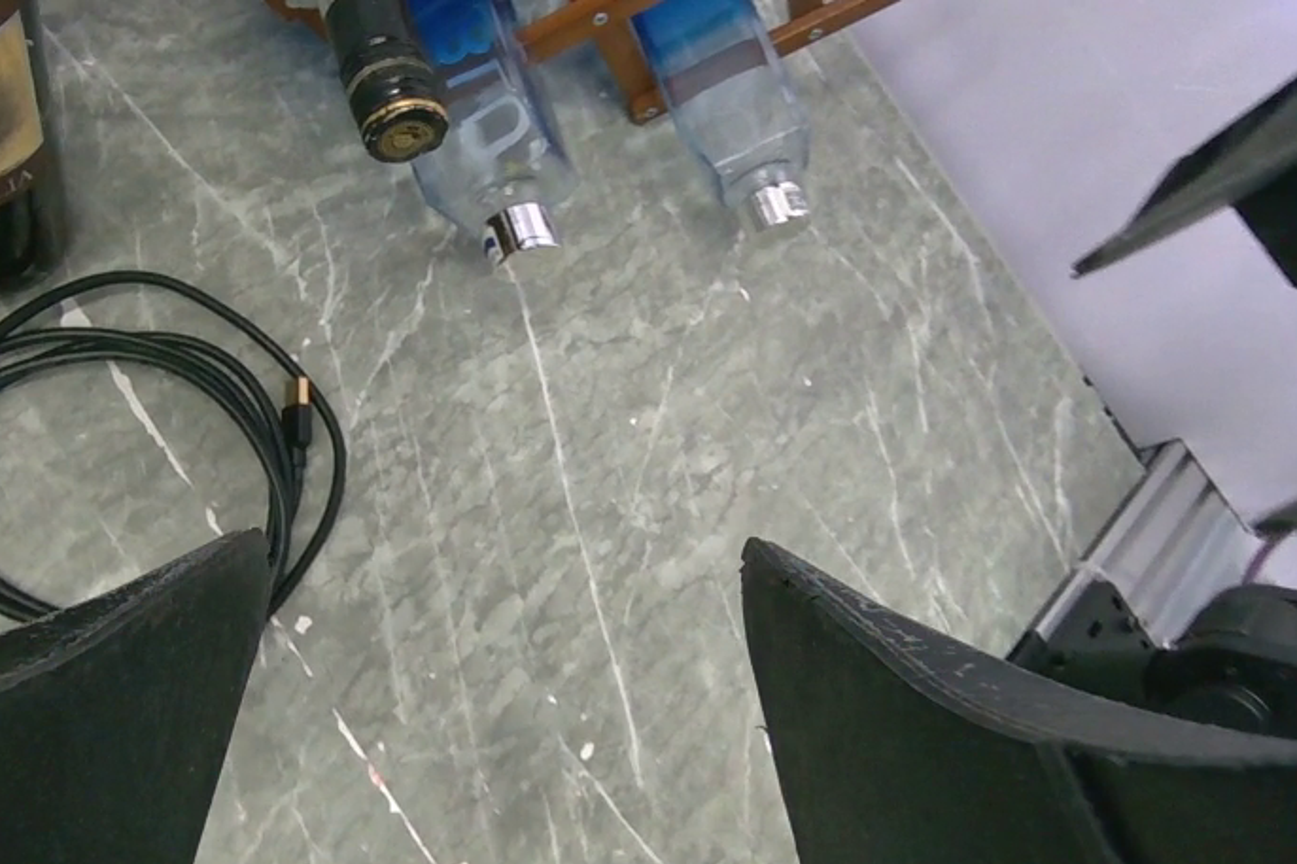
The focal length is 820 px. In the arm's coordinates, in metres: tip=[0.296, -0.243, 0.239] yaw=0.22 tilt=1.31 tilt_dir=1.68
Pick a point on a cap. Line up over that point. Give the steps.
Cap: at (518, 231)
Where the gripper would land: (307, 691)
Error right in the picture ≈ 0.051 m
Error up in the picture ≈ 0.184 m
Picture right, in the arm's axes = (cos(yaw), sin(yaw)) = (cos(0.22), sin(0.22)) = (0.976, 0.218)
Picture up, in the arm's axes = (-sin(yaw), cos(yaw)) = (-0.218, 0.976)
Move = error right · picture right + error up · picture up = 0.051 · (0.976, 0.218) + 0.184 · (-0.218, 0.976) = (0.010, 0.191) m
Target = tip + move = (0.296, -0.243) + (0.010, 0.191) = (0.306, -0.052) m
Length of the move = √(0.010² + 0.191²) = 0.191 m
Lined up before the move (within 0.02 m)? 0.191 ≥ 0.02, so no
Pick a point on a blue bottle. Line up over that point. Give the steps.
Blue bottle: at (736, 108)
Where the gripper would land: (307, 691)
Error right in the picture ≈ 0.165 m
Error up in the picture ≈ 0.292 m
Picture right, in the arm's axes = (cos(yaw), sin(yaw)) = (cos(0.22), sin(0.22)) = (0.976, 0.218)
Picture up, in the arm's axes = (-sin(yaw), cos(yaw)) = (-0.218, 0.976)
Move = error right · picture right + error up · picture up = 0.165 · (0.976, 0.218) + 0.292 · (-0.218, 0.976) = (0.097, 0.321) m
Target = tip + move = (0.296, -0.243) + (0.097, 0.321) = (0.393, 0.078) m
Length of the move = √(0.097² + 0.321²) = 0.335 m
Lined up before the move (within 0.02 m)? 0.335 ≥ 0.02, so no
